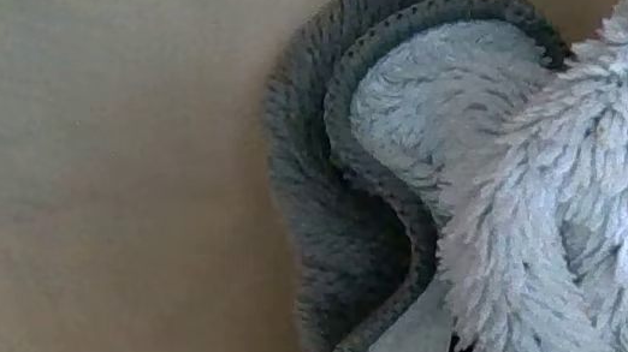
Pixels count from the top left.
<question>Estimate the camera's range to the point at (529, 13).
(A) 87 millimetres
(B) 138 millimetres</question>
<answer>B</answer>
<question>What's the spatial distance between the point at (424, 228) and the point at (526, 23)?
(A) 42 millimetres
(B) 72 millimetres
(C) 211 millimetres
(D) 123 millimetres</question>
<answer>A</answer>
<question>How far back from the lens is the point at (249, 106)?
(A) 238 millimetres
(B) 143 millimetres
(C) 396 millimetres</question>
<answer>B</answer>
